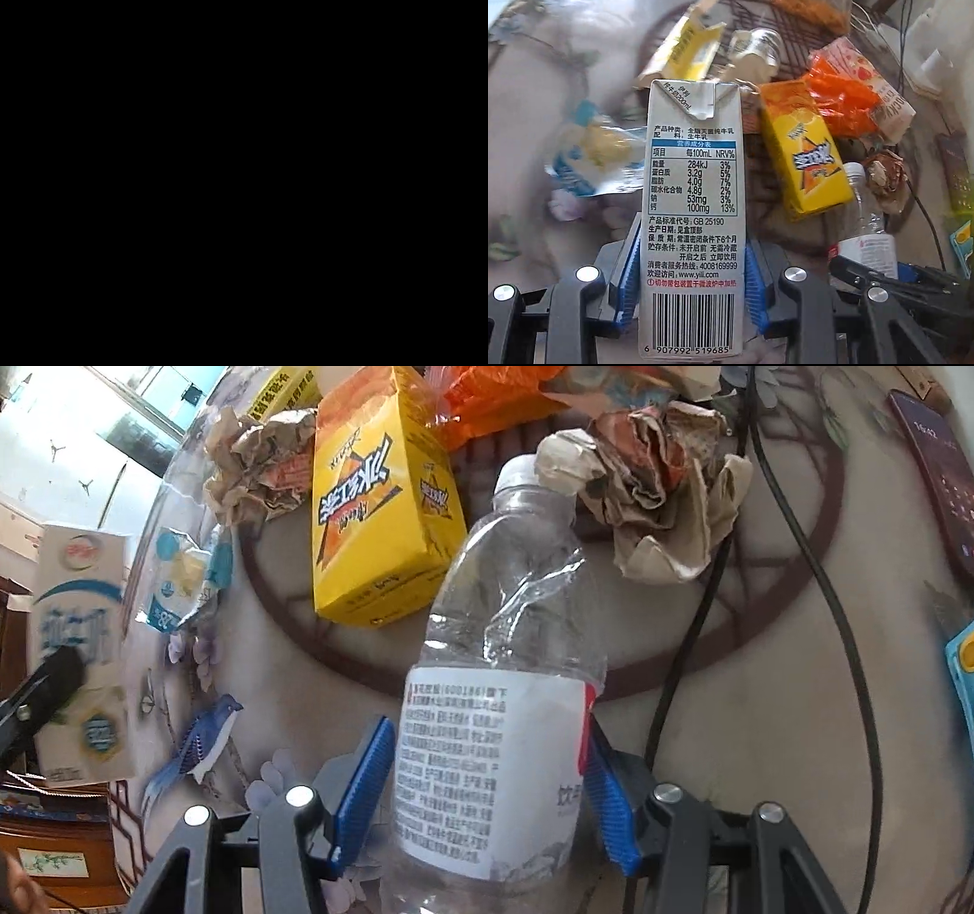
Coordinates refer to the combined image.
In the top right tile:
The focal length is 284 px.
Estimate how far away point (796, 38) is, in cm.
40.5
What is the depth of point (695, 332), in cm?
8.5
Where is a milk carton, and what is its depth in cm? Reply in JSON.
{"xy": [694, 191], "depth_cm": 10.6}
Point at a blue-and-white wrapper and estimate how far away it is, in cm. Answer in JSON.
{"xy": [595, 164], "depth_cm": 22.5}
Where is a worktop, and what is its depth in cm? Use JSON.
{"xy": [516, 128], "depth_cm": 23.6}
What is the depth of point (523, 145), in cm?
22.9
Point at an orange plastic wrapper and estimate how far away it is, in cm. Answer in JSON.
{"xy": [838, 100], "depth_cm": 27.3}
